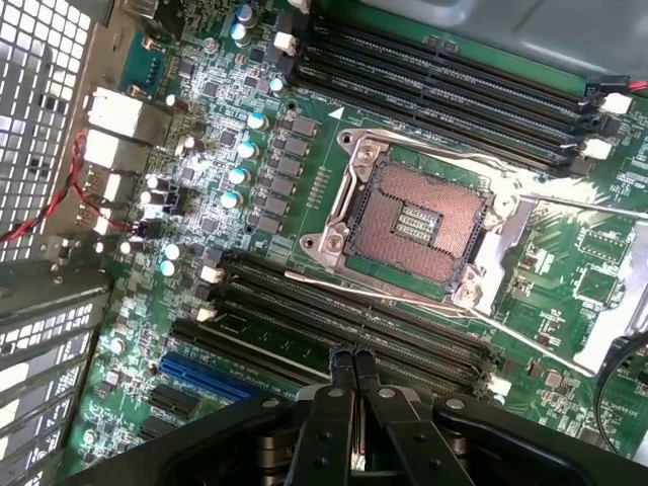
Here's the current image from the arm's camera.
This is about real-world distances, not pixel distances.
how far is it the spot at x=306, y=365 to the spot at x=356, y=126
11.8 cm
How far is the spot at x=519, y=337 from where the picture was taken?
16.4 cm
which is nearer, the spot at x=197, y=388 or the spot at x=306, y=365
The spot at x=306, y=365
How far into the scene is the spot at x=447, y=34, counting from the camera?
18.8 cm
